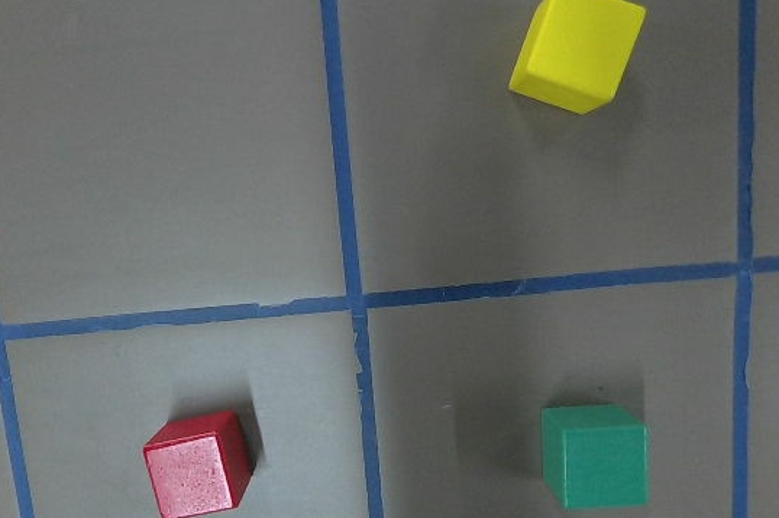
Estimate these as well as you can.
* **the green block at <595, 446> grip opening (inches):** 2.4
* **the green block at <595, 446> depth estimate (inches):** 15.3
